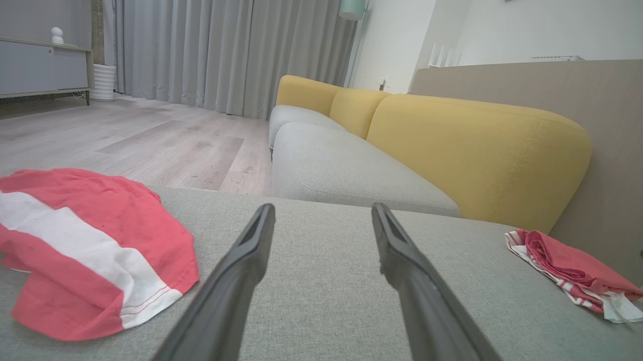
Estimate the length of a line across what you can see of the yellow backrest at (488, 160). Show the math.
Actual size ~ 111.1 cm
Endpoints: (367, 136), (581, 179)
Apparent size = sqrt((581 - 367)**2 + (179 - 136)**2) = 218 px
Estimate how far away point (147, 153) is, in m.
1.478
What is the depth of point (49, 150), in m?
1.223
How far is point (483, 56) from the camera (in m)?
1.559
